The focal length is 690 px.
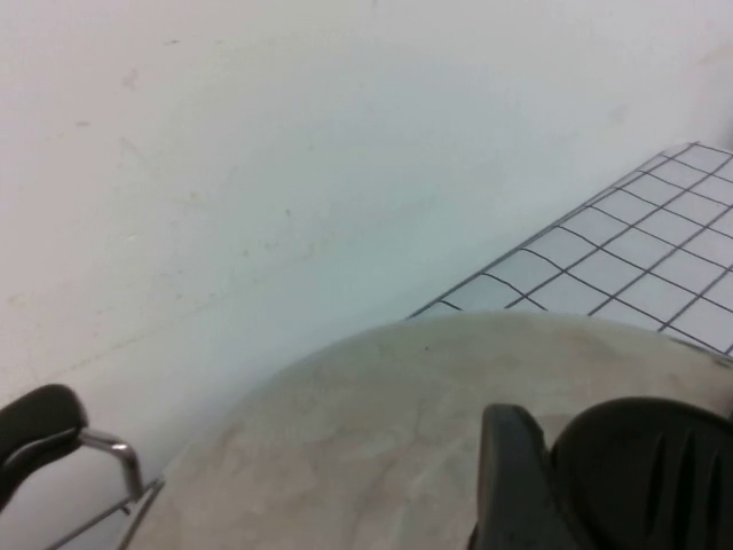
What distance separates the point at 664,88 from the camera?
67.9 cm

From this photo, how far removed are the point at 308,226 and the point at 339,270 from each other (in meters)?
0.051

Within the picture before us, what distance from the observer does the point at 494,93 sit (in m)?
0.494

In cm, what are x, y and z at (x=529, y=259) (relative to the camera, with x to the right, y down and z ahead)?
(15.4, -2.3, 63.7)

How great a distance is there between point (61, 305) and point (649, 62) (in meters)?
0.553

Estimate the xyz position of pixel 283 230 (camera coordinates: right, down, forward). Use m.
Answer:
(-0.046, -0.031, 0.402)

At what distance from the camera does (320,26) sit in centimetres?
36.0

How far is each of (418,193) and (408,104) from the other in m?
0.069

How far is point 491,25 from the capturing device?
460 millimetres

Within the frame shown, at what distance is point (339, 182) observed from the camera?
16.54 inches

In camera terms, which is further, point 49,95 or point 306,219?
point 306,219

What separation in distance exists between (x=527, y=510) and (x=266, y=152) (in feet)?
1.025

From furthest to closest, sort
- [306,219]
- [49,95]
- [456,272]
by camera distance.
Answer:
[456,272] → [306,219] → [49,95]

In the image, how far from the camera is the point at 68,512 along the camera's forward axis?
0.362 meters

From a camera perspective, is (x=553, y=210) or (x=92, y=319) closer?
(x=92, y=319)

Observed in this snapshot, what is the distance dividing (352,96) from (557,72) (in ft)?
0.715

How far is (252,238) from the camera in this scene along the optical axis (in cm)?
38.7

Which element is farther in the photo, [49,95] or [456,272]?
[456,272]

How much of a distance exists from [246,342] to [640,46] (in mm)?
441

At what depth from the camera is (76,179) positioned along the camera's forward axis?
29.9 centimetres

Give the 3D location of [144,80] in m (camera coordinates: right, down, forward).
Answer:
(-0.095, -0.089, 0.303)

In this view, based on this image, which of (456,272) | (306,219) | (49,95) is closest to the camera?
(49,95)

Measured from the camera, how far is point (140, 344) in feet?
1.182
